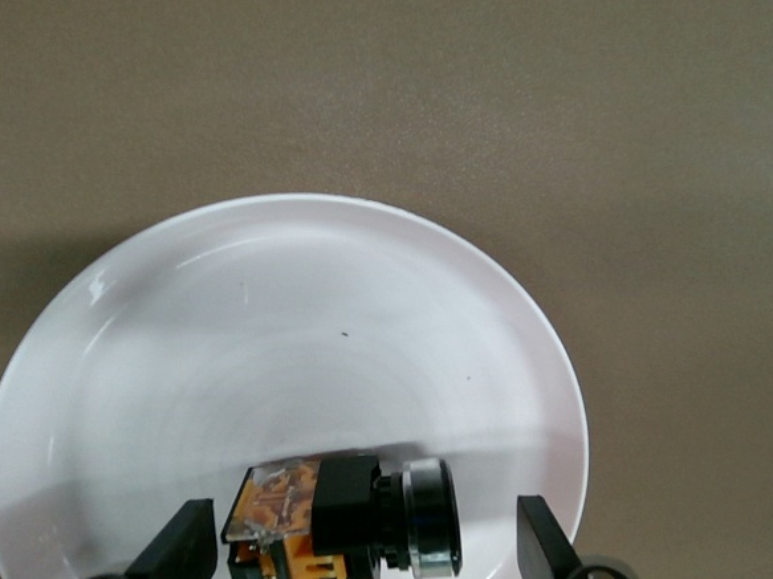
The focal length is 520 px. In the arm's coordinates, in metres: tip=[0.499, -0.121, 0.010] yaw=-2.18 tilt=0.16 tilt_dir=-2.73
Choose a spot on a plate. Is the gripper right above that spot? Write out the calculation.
Plate: pixel (256, 330)
Where the gripper would land: (365, 506)
Error right in the picture ≈ -0.032 m
Error up in the picture ≈ 0.056 m
Picture right, in the arm's axes = (cos(yaw), sin(yaw)) = (cos(-2.18), sin(-2.18)) = (-0.572, -0.820)
Picture up, in the arm's axes = (-sin(yaw), cos(yaw)) = (0.820, -0.572)
Move = error right × picture right + error up × picture up = -0.032 × (-0.572, -0.820) + 0.056 × (0.820, -0.572) = (0.064, -0.006) m
New position = tip + move = (0.499, -0.121) + (0.064, -0.006) = (0.563, -0.127) m
Length of the move = √(0.064² + (-0.006)²) = 0.064 m
Lined up (within 0.02 m)? 0.064 ≥ 0.02, so no
